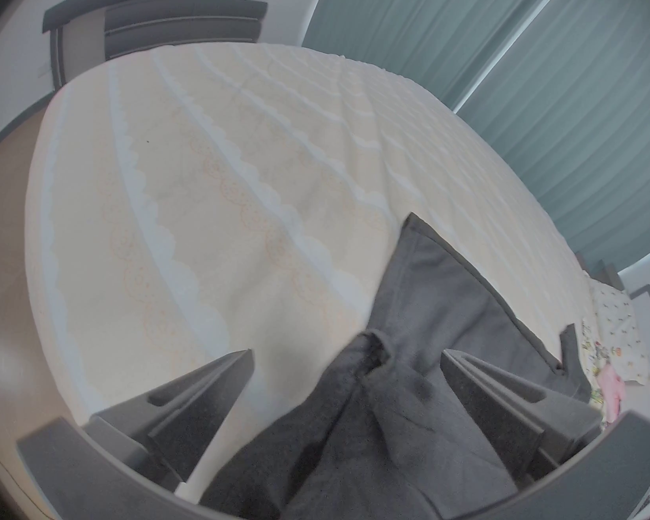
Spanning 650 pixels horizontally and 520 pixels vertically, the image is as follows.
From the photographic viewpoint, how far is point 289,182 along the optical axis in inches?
6.16

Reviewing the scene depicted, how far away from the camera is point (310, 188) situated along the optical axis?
0.16 meters

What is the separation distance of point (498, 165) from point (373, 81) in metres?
0.58

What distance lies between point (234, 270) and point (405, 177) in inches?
8.40

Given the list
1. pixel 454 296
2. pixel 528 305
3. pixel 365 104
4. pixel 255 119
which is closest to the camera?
pixel 454 296

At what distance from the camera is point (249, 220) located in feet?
0.42

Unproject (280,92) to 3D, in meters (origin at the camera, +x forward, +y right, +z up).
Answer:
(0.237, -0.068, 0.236)

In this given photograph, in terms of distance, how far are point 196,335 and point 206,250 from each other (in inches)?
1.85

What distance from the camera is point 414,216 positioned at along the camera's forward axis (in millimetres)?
181

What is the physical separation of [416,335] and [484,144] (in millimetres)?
1082

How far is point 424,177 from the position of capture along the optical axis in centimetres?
24.7

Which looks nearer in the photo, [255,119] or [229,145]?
[229,145]

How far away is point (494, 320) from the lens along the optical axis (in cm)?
15.8

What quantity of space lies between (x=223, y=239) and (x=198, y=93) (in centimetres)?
21.3

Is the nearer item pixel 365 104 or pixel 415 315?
pixel 415 315

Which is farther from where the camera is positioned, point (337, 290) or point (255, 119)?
point (255, 119)

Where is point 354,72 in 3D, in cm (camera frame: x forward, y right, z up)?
(43.2, 6.9, 51.4)

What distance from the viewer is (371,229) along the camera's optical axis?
162mm

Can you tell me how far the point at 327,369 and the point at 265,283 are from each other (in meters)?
0.06

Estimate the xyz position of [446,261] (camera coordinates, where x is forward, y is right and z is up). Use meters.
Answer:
(0.165, 0.109, -0.002)

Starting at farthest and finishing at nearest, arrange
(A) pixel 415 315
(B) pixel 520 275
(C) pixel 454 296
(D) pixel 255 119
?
(B) pixel 520 275 > (D) pixel 255 119 > (C) pixel 454 296 > (A) pixel 415 315

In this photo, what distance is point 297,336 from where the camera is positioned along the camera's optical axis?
0.353ft

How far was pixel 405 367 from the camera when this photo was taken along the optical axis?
0.347ft
